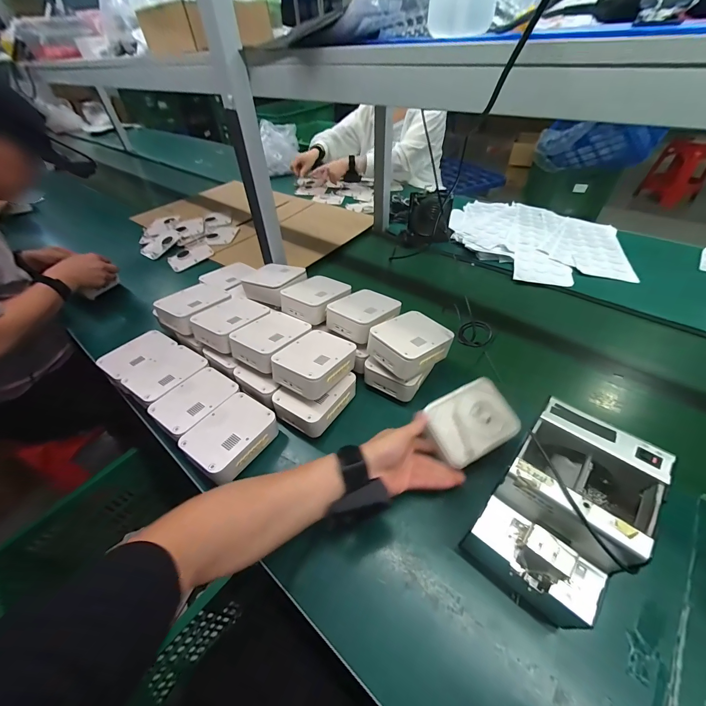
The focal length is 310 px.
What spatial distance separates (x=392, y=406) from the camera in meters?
0.66

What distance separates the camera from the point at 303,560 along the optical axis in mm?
436

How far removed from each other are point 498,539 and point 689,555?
0.851 feet

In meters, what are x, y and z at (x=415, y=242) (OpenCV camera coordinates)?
(0.193, -0.344, 0.974)

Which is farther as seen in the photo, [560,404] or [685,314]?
[685,314]

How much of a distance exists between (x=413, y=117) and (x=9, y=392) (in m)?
1.52

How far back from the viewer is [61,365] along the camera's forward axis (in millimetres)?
846

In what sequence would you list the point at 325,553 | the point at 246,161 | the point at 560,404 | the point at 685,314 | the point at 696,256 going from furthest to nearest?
the point at 696,256 → the point at 685,314 → the point at 246,161 → the point at 325,553 → the point at 560,404

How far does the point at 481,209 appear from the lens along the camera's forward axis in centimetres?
109.0

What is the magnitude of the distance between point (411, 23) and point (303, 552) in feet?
2.42

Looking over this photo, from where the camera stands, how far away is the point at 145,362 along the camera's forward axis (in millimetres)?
615

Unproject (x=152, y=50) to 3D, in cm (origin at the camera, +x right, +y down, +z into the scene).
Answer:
(-43.8, -66.2, 68.6)

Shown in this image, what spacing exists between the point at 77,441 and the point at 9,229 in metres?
1.14

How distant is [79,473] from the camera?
990 millimetres

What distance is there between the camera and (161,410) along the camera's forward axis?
1.749 feet

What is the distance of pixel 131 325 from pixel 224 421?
0.55m

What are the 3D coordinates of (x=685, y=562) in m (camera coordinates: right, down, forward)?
(0.408, 0.257, 0.384)

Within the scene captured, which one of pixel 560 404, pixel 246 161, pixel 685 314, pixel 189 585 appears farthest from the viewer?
pixel 685 314

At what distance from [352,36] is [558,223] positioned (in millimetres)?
890

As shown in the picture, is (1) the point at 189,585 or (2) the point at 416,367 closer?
(1) the point at 189,585

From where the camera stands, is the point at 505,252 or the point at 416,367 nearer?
the point at 416,367

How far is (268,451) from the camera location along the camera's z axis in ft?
1.75

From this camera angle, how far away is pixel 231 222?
1.13m
